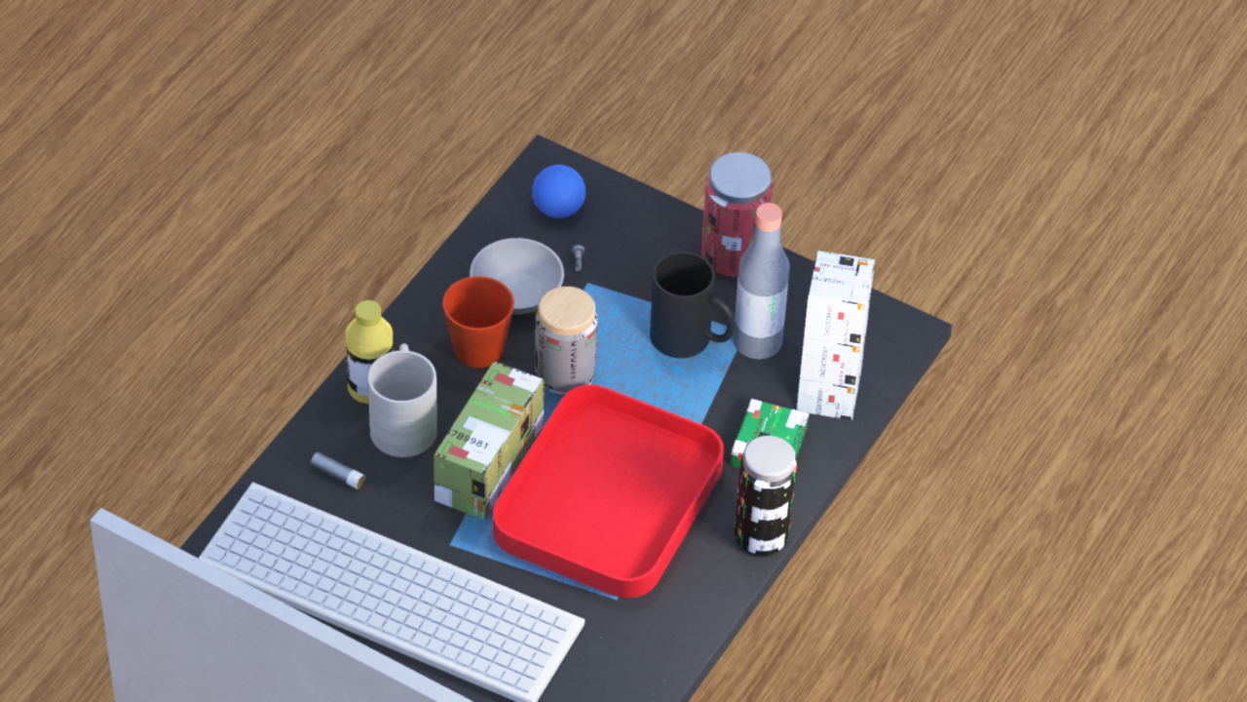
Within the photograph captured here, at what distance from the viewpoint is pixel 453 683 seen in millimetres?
4061

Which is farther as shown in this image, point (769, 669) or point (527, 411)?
point (769, 669)

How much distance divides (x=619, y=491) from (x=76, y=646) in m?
1.072

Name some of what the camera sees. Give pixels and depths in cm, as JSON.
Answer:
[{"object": "cup", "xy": [478, 319], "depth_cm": 438.5}, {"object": "jar", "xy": [566, 339], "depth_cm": 425.6}]

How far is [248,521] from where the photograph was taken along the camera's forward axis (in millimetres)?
4184

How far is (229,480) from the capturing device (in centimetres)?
516.6

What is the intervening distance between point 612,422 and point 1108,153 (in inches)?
62.34

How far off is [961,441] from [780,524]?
1150mm

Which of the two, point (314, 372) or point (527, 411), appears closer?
point (527, 411)

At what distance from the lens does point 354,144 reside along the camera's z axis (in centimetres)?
560.0

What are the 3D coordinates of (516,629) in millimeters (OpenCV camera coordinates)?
(-121, 316, 4092)

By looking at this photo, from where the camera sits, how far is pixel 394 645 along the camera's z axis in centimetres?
408.1

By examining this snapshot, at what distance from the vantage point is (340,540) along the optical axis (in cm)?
416.6

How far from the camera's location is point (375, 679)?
385.4 centimetres

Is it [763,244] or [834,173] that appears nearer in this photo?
[763,244]

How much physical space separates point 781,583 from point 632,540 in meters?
0.912

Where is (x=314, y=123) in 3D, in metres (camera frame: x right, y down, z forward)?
(-0.483, -0.355, 5.627)

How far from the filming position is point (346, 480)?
13.876 ft
